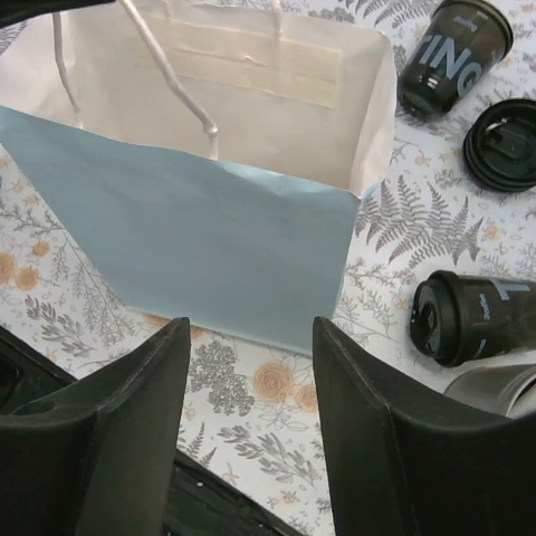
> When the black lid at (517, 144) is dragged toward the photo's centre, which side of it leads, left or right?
left
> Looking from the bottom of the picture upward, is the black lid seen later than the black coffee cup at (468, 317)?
yes
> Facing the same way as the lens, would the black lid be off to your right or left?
right
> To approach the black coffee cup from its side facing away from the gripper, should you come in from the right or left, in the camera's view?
right
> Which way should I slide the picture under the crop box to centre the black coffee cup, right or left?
left
